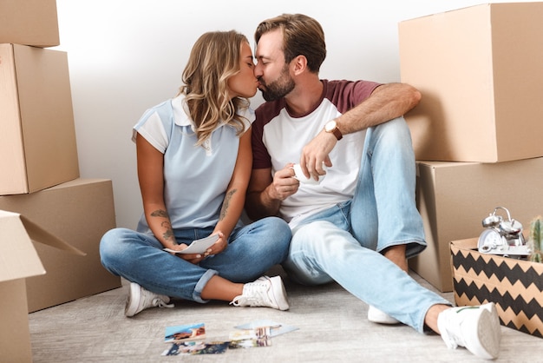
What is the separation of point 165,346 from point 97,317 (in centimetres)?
36

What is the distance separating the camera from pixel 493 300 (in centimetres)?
150

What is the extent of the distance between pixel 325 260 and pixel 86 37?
1.17 metres

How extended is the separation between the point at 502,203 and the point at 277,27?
31.9 inches

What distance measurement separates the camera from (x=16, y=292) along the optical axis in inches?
51.2

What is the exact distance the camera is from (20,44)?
1745 mm

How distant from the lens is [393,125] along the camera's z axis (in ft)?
5.86

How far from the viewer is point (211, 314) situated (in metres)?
1.71

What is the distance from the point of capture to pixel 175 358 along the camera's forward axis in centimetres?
140

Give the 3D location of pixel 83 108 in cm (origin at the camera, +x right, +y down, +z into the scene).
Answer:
(-63, -25, 227)

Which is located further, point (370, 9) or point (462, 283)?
point (370, 9)

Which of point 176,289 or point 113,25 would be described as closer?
point 176,289

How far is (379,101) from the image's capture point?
1.81 metres

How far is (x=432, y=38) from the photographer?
190 centimetres

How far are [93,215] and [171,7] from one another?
738 mm

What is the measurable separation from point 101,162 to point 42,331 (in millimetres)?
763

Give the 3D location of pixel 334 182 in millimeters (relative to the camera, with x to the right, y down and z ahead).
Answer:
(181, 4, 1945)

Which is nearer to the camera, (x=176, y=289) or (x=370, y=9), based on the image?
(x=176, y=289)

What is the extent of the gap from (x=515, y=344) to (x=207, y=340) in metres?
0.65

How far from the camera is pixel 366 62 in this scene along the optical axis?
226 centimetres

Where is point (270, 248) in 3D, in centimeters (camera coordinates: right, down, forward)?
(0, 18, 180)
